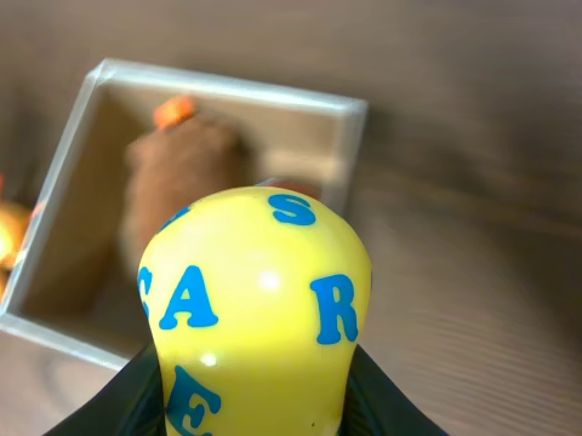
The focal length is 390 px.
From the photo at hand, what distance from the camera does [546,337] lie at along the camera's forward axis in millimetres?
297

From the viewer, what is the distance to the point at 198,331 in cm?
6.6

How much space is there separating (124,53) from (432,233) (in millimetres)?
335

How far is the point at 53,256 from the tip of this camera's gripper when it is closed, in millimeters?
218

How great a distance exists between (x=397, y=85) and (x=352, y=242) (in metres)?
0.301

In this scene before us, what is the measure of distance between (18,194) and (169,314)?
0.378m

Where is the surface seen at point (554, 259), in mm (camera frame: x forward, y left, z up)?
(308, -192, -31)

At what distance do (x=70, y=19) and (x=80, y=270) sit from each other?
0.939 ft

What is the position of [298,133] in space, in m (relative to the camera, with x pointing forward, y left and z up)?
(0.287, -0.005, 0.061)

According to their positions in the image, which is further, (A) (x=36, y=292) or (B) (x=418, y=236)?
(B) (x=418, y=236)

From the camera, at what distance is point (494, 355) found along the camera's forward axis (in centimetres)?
29.6

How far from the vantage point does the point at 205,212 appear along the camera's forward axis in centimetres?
7.7

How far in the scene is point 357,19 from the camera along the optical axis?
365 mm

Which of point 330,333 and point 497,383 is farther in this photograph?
point 497,383

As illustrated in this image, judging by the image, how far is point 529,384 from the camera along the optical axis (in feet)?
0.954

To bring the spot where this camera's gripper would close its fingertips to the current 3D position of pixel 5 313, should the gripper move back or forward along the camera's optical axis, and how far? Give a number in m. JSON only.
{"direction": "forward", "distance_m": 0.126}

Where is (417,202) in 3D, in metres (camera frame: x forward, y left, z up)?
(0.325, -0.100, 0.012)

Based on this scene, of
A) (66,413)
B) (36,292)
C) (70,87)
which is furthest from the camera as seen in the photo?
(70,87)

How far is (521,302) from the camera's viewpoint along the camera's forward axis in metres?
0.303

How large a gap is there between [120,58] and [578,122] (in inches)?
16.03

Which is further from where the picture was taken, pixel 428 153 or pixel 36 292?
pixel 428 153

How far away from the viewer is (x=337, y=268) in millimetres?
75

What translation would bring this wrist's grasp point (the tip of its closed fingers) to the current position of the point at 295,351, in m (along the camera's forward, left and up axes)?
(-0.028, -0.011, 0.012)

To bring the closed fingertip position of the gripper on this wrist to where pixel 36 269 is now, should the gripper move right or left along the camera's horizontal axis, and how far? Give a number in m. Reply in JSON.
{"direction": "left", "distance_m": 0.154}

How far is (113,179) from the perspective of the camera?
294mm

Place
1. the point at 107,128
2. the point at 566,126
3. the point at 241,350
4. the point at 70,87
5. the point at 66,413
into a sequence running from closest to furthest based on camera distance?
the point at 241,350 < the point at 107,128 < the point at 66,413 < the point at 566,126 < the point at 70,87

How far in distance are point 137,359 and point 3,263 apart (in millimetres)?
324
